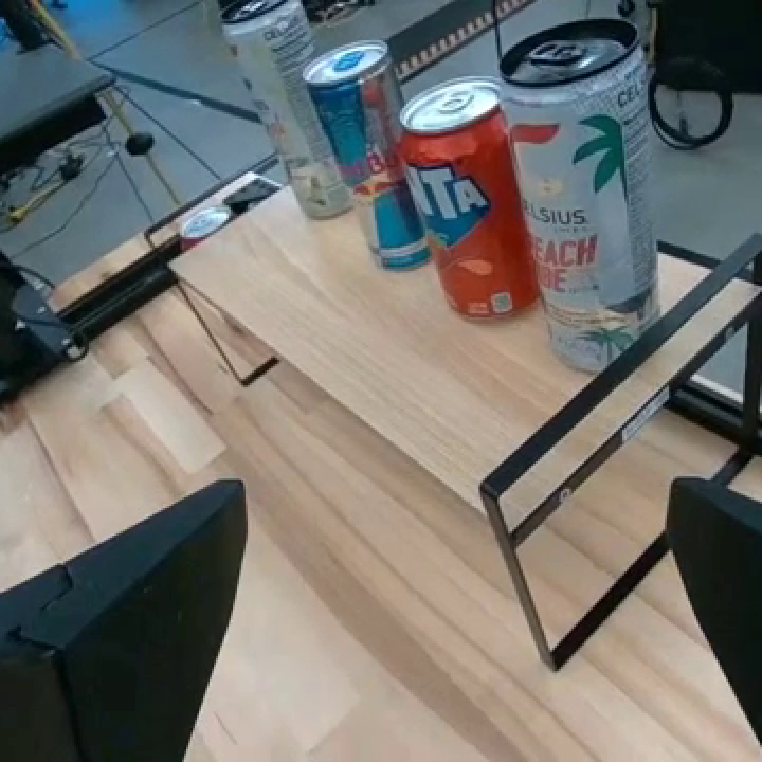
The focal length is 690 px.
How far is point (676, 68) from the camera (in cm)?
228.1
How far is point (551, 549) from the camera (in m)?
0.455
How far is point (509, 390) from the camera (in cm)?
36.3
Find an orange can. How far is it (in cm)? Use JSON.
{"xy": [456, 136], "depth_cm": 32.4}
